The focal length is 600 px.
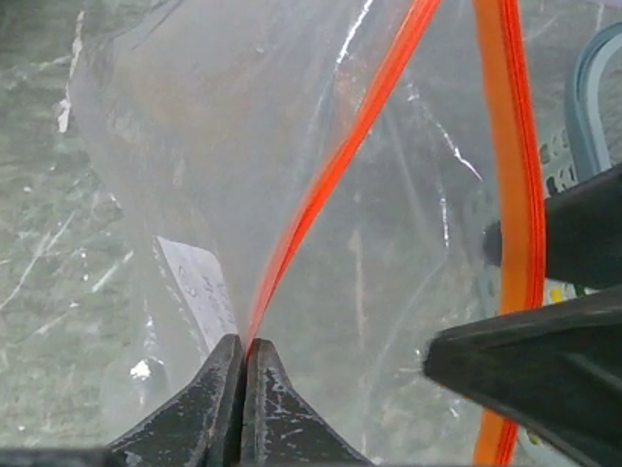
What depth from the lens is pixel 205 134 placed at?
1.532 feet

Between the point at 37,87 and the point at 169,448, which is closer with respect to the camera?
the point at 169,448

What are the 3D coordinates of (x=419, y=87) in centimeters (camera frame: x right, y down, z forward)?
(9.3, -12.6, 53.4)

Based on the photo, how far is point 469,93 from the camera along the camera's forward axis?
0.55 metres

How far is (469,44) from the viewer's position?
568mm

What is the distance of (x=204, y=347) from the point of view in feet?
1.32

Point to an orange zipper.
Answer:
(322, 193)

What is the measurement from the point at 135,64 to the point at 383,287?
0.848 feet

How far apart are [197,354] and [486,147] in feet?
1.01

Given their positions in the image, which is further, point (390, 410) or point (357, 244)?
point (357, 244)

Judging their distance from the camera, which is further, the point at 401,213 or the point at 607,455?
the point at 401,213

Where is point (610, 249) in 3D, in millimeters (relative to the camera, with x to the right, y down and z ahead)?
(97, 5, 198)

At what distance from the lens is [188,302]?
414 mm

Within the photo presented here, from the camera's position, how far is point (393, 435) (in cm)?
42.2

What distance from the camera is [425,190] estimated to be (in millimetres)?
500

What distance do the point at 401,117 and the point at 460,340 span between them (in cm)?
39.5

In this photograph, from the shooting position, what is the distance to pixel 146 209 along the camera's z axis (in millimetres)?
432

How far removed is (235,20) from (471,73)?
21.6cm
